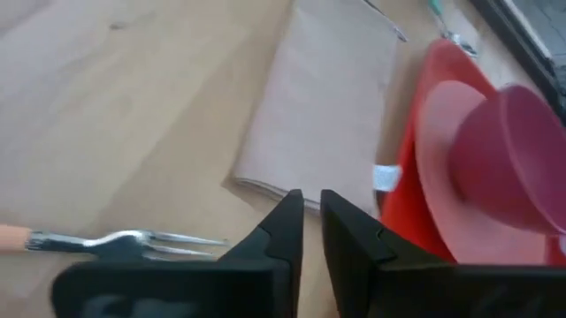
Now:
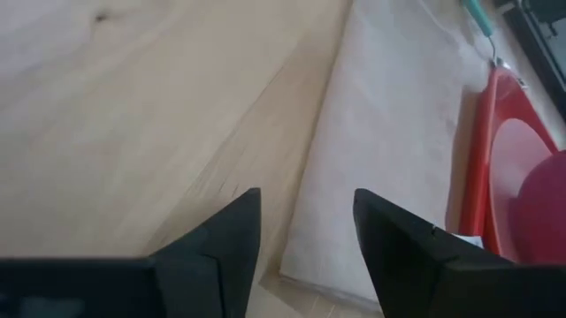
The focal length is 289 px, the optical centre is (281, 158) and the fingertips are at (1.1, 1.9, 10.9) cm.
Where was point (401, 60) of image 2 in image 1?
[338, 41]
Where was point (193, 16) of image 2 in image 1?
[173, 21]
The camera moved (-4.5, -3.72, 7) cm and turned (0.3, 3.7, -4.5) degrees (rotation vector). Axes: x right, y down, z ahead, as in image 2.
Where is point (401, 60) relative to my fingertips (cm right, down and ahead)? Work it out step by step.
In image 1: (338, 41)
Lens distortion: small
With the camera's turn undone = (338, 41) rotated by (-0.3, -3.7, 4.5) degrees = (328, 48)
Shift in x = 328 - 401 = -73 px
Pixels from centre = 328 - 281 = 47 px
Depth = (focal length · move right - pixels from centre · move ahead) / shift = (289 · (-4.5) - 47 · 7) / (-73) = (-1300.5 - 329) / (-73) = -1629.5 / (-73) = 22.3 cm
Right of the camera = (x - centre x) · depth / focal length = (401 - 281) · 22.3 / 289 = 9.3 cm
Down from the camera = (y - centre y) · depth / focal length = (60 - 158) · 22.3 / 289 = -7.6 cm
From the fingertips = (right, down, depth) - fingertips = (9.3, -7.6, 22.3) - (1.1, 1.9, 10.9) = (8.2, -9.5, 11.4) cm
Is that point where the fingertips would close? no
